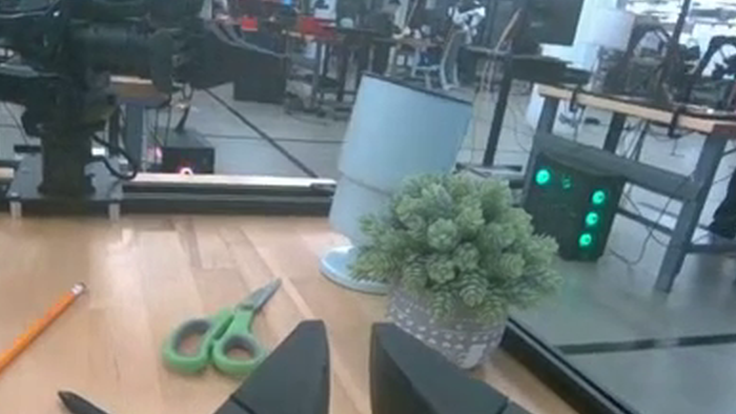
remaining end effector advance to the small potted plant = 12.2 inches
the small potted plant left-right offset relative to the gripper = right 4.3 inches
